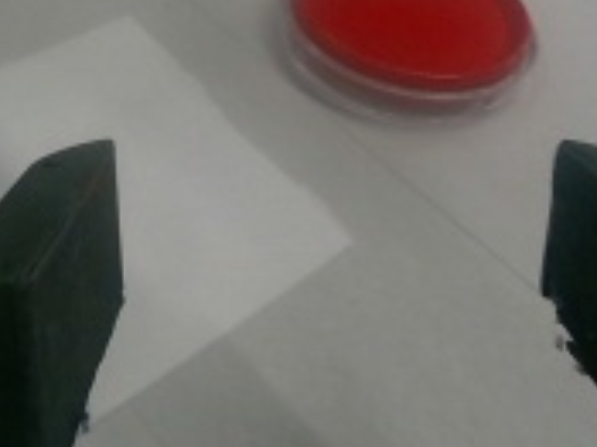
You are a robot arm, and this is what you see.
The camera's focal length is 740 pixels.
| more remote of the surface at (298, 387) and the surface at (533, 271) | The surface at (533, 271). |
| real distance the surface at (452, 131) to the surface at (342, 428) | 9.7 cm. |
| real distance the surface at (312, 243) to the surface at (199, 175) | 3.4 cm. |
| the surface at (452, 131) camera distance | 21.3 cm. |
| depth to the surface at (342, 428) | 15.2 cm. |
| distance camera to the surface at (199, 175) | 18.8 cm. |
